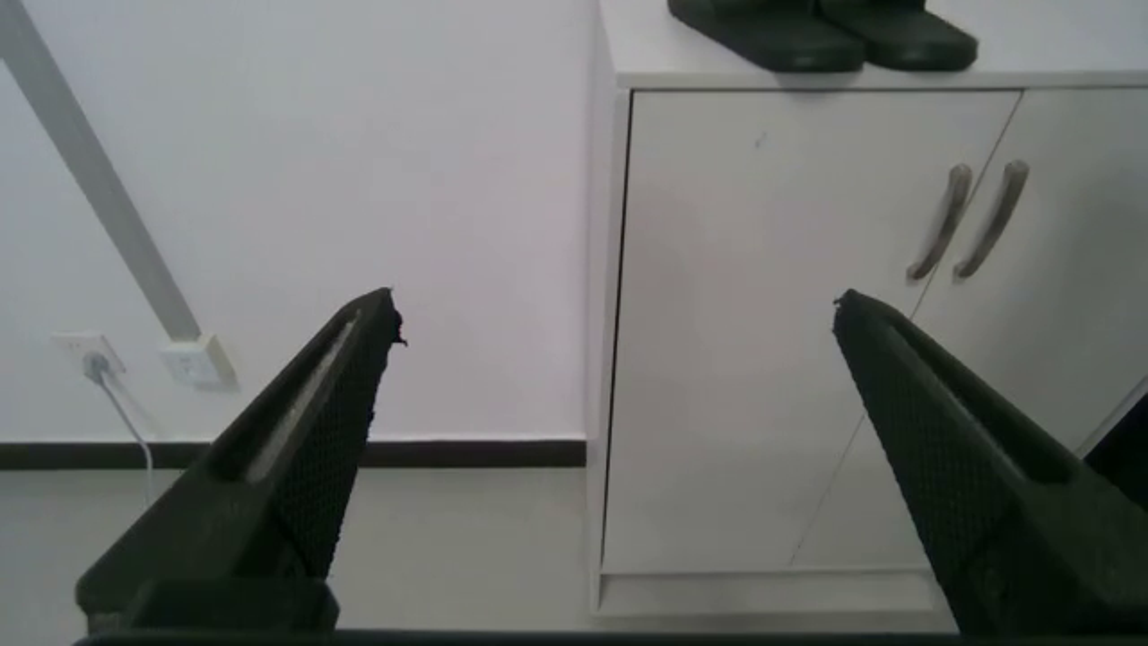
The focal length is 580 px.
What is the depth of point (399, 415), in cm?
87.2
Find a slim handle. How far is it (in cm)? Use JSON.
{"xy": [965, 268], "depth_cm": 41.9}
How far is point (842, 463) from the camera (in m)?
0.579
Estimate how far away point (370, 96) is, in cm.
59.0
